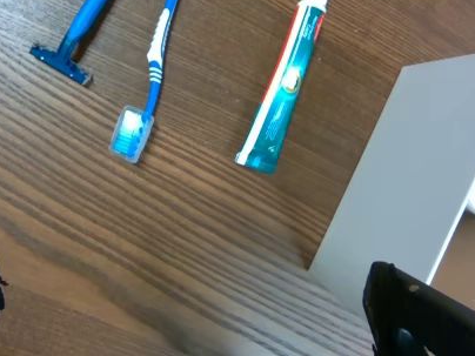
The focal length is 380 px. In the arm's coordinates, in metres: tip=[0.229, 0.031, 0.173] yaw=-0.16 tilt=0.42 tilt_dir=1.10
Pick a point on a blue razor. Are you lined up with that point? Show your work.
Blue razor: at (57, 58)
Where the gripper would land: (147, 176)
Offset right in the picture ~ -0.062 m
Offset up in the picture ~ 0.082 m
Picture right, in the arm's axes = (cos(yaw), sin(yaw)) = (cos(-0.16), sin(-0.16)) = (0.987, -0.159)
Picture up, in the arm's axes = (-sin(yaw), cos(yaw)) = (0.159, 0.987)
Move = offset right * picture right + offset up * picture up = -0.062 * (0.987, -0.159) + 0.082 * (0.159, 0.987) = (-0.048, 0.091) m
New position = tip + move = (0.229, 0.031) + (-0.048, 0.091) = (0.181, 0.122) m
Length of the move = sqrt((-0.048)**2 + 0.091**2) = 0.103 m
Lined up (within 0.02 m)? 0.103 >= 0.02, so no
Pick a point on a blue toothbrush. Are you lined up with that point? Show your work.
Blue toothbrush: at (134, 122)
Where the gripper would land: (147, 176)
Offset right in the picture ~ -0.009 m
Offset up in the picture ~ 0.040 m
Picture right, in the arm's axes = (cos(yaw), sin(yaw)) = (cos(-0.16), sin(-0.16)) = (0.987, -0.159)
Picture up, in the arm's axes = (-sin(yaw), cos(yaw)) = (0.159, 0.987)
Move = offset right * picture right + offset up * picture up = -0.009 * (0.987, -0.159) + 0.040 * (0.159, 0.987) = (-0.003, 0.041) m
New position = tip + move = (0.229, 0.031) + (-0.003, 0.041) = (0.226, 0.072) m
Length of the move = sqrt((-0.003)**2 + 0.041**2) = 0.041 m
Lined up (within 0.02 m)? 0.041 >= 0.02, so no
